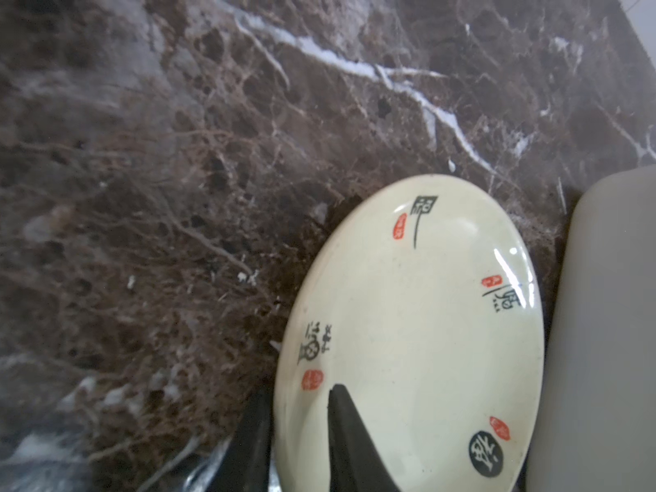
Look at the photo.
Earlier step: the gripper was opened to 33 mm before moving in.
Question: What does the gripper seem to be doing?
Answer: Reaching for or handling the dish

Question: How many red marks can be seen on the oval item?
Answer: Four

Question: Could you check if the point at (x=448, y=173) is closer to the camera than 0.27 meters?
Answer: Yes.

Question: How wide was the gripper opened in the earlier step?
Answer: 33 mm

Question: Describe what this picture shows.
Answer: A shiny cream oval dish with black and red characters around its edge sits on a dark brown marble surface with white veins, with a pale object at the right and dark gripper tips at the bottom.

